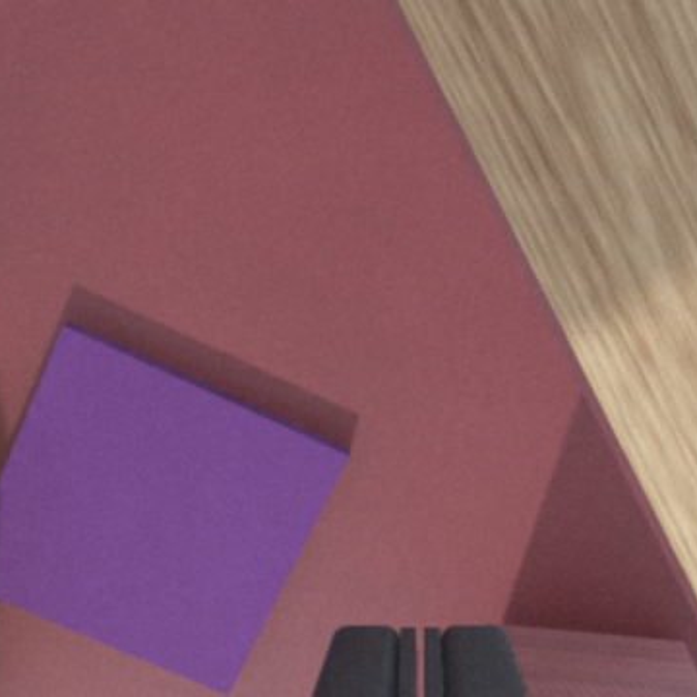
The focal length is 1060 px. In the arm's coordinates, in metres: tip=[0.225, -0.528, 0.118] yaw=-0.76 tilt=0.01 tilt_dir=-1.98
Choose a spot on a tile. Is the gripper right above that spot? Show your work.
Tile: pixel (151, 510)
Spot straight below the gripper: (418, 510)
Gap right in the image: about -0.047 m
Gap up in the image: about 0.002 m
Image right, in the arm's axes = (cos(yaw), sin(yaw)) = (cos(-0.76), sin(-0.76)) = (0.725, -0.689)
Image up, in the arm's axes = (-sin(yaw), cos(yaw)) = (0.689, 0.725)
Move = gap right * image right + gap up * image up = -0.047 * (0.725, -0.689) + 0.002 * (0.689, 0.725) = (-0.033, 0.034) m
Goal = tip + move = (0.225, -0.528) + (-0.033, 0.034) = (0.192, -0.494) m
Length of the move = sqrt((-0.033)^2 + 0.034^2) = 0.047 m
Lined up (within 0.02 m)? 0.047 >= 0.02, so no
